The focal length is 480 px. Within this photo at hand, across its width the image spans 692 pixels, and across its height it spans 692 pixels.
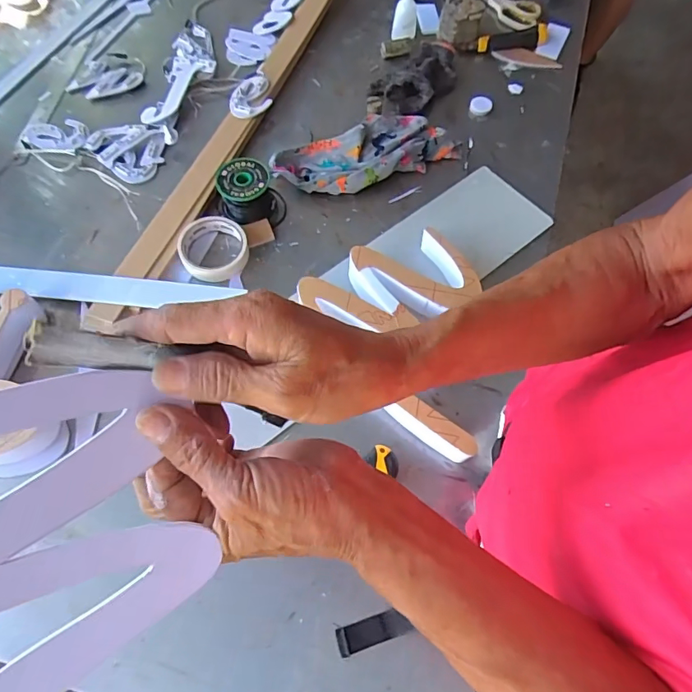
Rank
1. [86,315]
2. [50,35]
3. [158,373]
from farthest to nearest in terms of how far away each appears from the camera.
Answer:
[50,35] > [86,315] > [158,373]

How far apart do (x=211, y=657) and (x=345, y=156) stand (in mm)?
626

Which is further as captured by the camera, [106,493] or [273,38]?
[273,38]

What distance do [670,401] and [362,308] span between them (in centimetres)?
36.9

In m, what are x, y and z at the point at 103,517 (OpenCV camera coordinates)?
(-0.120, 0.085, 0.239)

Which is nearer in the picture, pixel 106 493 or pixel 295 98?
pixel 106 493

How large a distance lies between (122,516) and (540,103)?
87.2 cm

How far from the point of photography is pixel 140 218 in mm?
684

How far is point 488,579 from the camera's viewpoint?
0.267 meters

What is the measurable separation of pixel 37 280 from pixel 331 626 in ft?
1.775

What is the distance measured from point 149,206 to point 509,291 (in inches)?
22.69

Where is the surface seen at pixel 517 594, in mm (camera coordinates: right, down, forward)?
(97, 141, 274)

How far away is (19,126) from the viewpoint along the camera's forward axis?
29.59 inches

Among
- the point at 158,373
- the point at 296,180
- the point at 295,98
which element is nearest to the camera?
the point at 158,373

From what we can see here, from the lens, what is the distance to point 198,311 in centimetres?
23.0

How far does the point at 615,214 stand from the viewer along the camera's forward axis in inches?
65.30

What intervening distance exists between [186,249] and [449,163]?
1.358 ft

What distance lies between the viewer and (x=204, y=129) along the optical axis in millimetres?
762

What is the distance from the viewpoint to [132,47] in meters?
0.817

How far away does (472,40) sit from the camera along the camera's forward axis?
2.786 ft

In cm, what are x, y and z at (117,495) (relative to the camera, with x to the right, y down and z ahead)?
(-11.6, 7.6, 24.5)

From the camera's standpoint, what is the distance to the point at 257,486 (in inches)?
9.32

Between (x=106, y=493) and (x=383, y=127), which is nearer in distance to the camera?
(x=106, y=493)
